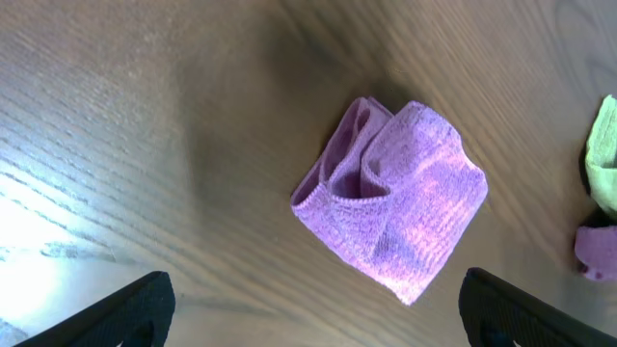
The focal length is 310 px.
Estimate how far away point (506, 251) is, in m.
0.361
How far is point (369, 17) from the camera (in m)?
0.246
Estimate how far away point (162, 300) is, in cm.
9.1
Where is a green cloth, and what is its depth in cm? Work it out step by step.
Pixel: (601, 159)
Endpoints: (601, 107), (601, 207)
Span in pixels = 207 - 107 = 100 px
True span ~ 13.8 cm
Distance from the camera = focal length * true span / span in pixels = 310 * 13.8 / 100 = 42.8 cm
